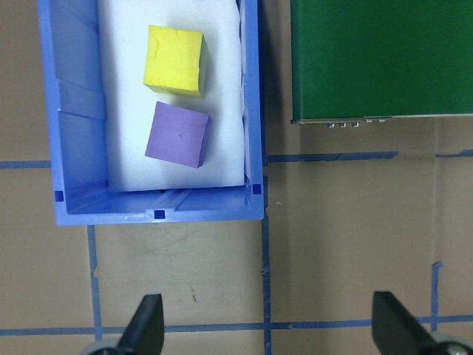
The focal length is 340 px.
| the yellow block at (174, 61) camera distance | 0.36 m. |
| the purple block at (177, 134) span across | 0.06 m. |
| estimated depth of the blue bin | 0.35 m. |
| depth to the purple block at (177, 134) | 0.37 m. |
